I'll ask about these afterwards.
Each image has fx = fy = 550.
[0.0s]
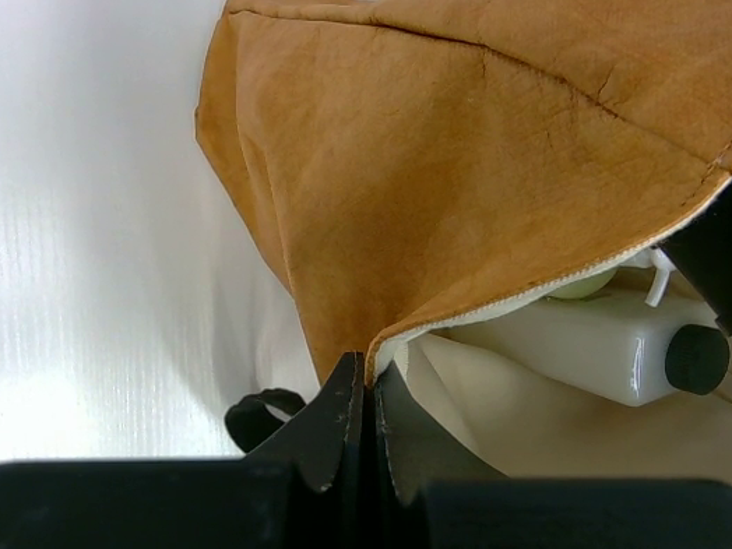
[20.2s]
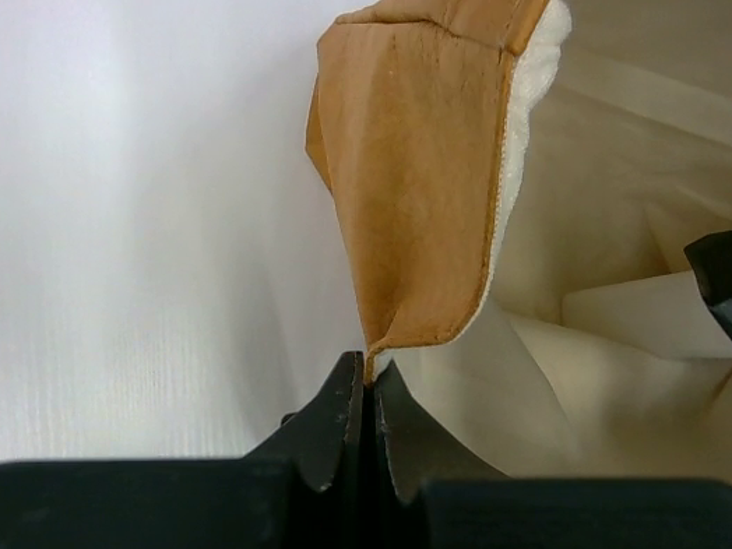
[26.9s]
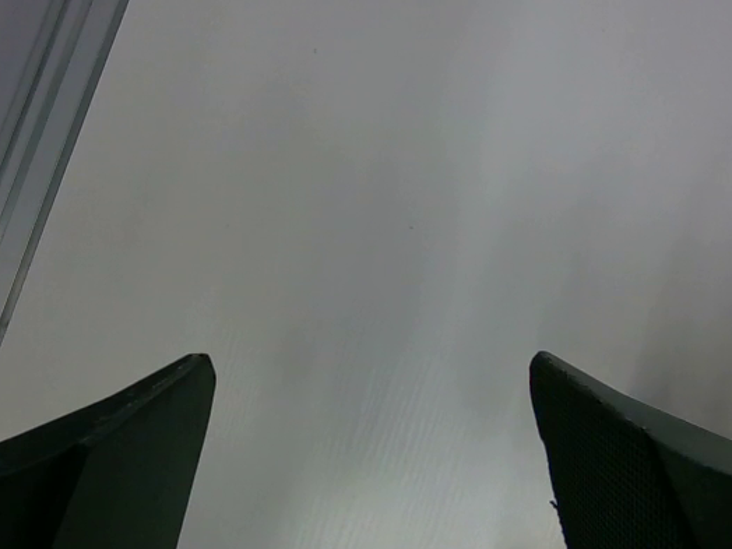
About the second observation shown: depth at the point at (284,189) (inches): 13.3
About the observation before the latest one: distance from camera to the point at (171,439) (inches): 12.1
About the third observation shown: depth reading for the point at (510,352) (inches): 15.4
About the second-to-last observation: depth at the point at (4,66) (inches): 11.9
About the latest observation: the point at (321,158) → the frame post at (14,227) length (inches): 9.9
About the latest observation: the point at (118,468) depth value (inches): 3.7
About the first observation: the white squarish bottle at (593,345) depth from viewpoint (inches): 11.6
